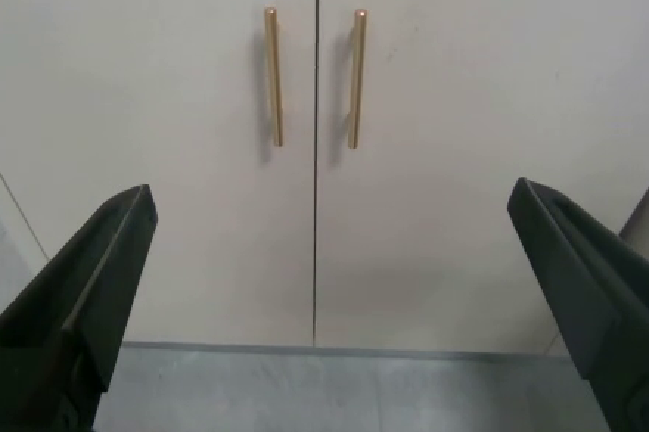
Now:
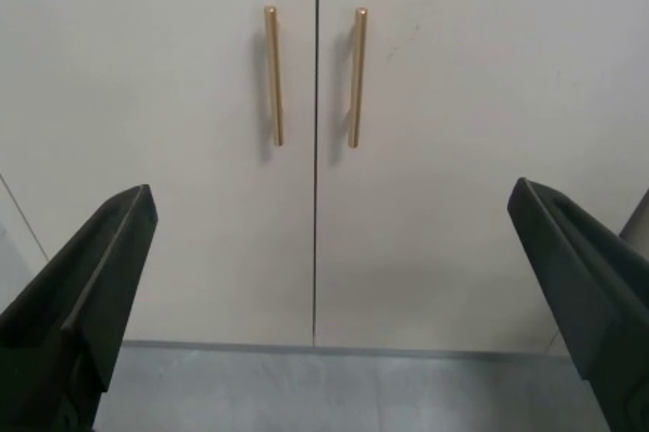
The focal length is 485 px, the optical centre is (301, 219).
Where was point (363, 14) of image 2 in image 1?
[362, 15]
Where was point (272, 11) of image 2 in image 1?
[272, 12]
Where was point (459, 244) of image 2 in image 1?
[458, 245]
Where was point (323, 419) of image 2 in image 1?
[323, 420]
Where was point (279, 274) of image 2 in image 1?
[279, 275]
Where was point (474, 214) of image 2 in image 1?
[473, 215]
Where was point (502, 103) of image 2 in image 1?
[501, 105]
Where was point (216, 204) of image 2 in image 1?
[216, 205]
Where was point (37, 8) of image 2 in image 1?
[38, 9]
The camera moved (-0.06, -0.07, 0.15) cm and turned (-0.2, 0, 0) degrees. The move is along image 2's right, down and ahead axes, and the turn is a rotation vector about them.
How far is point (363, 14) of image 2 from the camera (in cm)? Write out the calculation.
Same point in image 1: (362, 15)
Lens distortion: small
With the camera's turn undone = (362, 15) rotated by (0.2, 0, 0) degrees = (362, 13)
Parallax in x = 362 - 363 = -1 px, too small to triangulate
Estimated depth ≈ 39.2 cm
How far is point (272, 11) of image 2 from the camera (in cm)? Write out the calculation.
Same point in image 1: (272, 12)
Lens distortion: small
With the camera's turn undone = (272, 12) rotated by (0.2, 0, 0) degrees = (272, 10)
Parallax in y = 10 - 11 = -1 px, too small to triangulate
Estimated depth ≈ 39.1 cm
